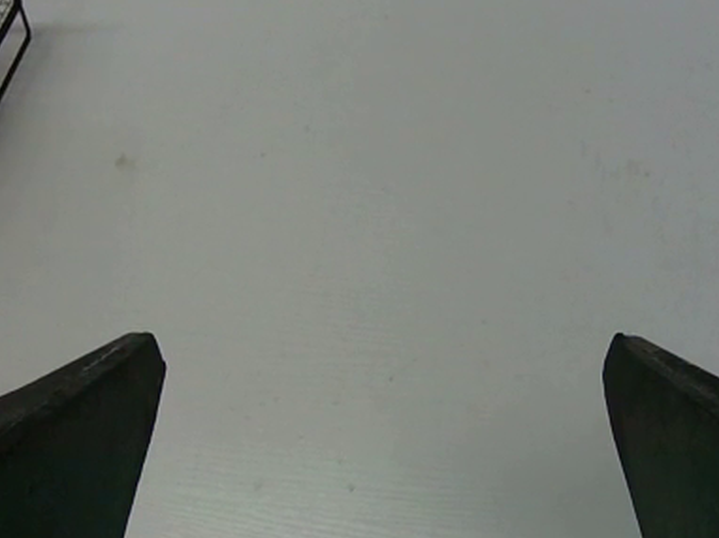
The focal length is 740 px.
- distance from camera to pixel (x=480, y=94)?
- It's 55.2 cm away.
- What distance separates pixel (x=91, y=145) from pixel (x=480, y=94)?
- They're about 30.2 cm apart.
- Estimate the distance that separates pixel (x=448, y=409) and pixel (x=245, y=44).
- Estimated: 35.3 cm.
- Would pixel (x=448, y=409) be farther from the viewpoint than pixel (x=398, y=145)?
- no
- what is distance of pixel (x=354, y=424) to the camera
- Maybe 43.7 cm.
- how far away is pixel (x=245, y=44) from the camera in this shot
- It's 61.1 cm away.
